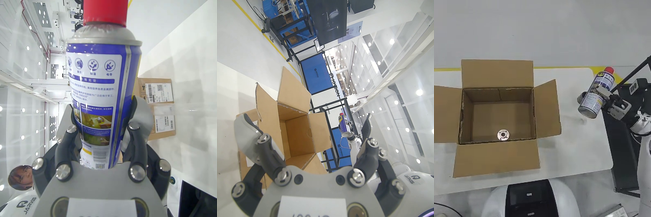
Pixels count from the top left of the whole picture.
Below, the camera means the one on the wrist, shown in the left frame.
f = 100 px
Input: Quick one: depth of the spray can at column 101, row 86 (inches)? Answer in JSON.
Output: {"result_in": 2.8}
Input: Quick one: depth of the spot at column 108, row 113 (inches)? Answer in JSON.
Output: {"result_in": 3.3}
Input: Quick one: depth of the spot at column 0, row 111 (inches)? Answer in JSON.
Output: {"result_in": 118.3}
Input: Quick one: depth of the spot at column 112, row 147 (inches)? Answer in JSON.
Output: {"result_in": 4.3}
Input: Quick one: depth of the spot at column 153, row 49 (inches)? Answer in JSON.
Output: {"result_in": 19.2}
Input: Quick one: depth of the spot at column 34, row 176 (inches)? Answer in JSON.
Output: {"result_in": 2.4}
